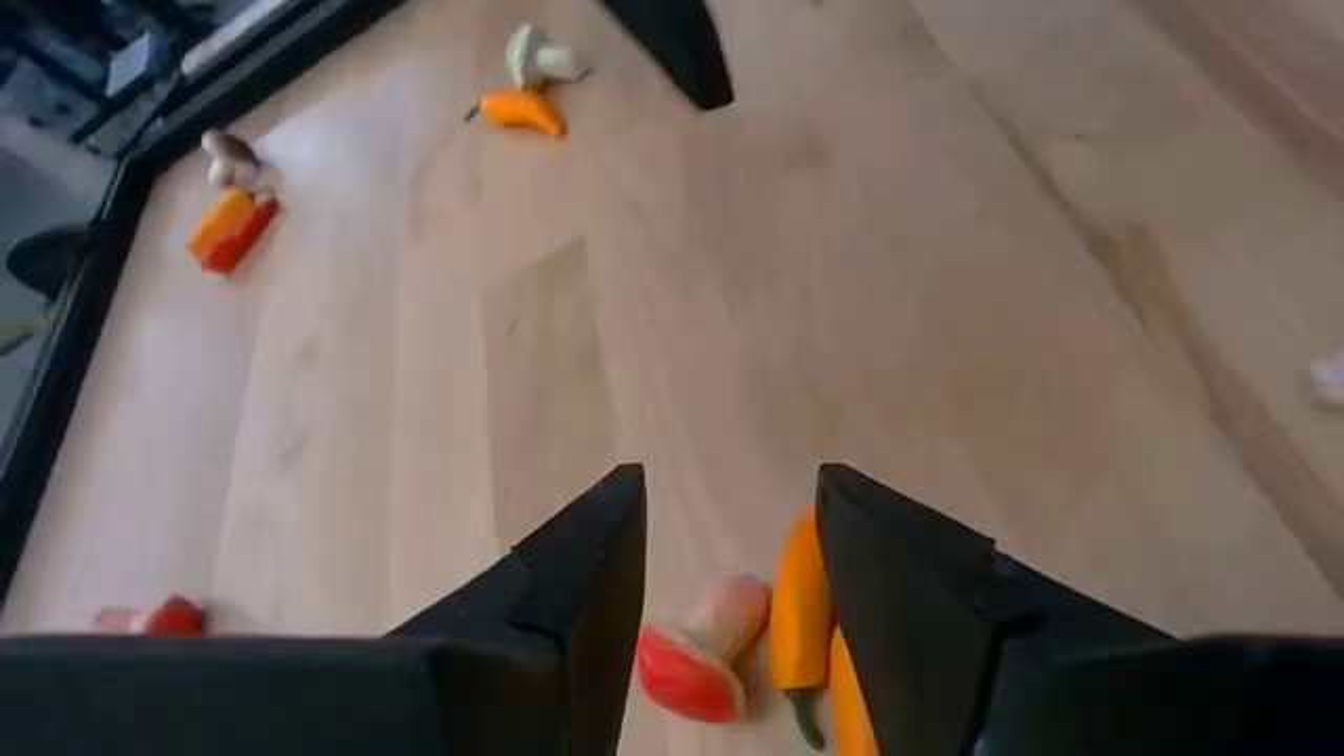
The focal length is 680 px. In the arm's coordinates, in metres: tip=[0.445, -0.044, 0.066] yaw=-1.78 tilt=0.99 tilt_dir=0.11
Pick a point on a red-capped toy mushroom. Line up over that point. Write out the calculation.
Red-capped toy mushroom: at (683, 658)
Going straight down, the gripper lands at: (835, 593)
Offset right in the image: about -0.031 m
Offset up in the image: about -0.014 m
Image right, in the arm's axes = (cos(yaw), sin(yaw)) = (cos(-1.78), sin(-1.78)) = (-0.208, -0.978)
Image up, in the arm's axes = (-sin(yaw), cos(yaw)) = (0.978, -0.208)
Move = offset right * image right + offset up * image up = -0.031 * (-0.208, -0.978) + (-0.014) * (0.978, -0.208) = (-0.007, 0.033) m
New position = tip + move = (0.445, -0.044) + (-0.007, 0.033) = (0.438, -0.011) m
Length of the move = sqrt((-0.007)^2 + 0.033^2) = 0.034 m
Lined up already (within 0.02 m)? 0.034 >= 0.02, so no
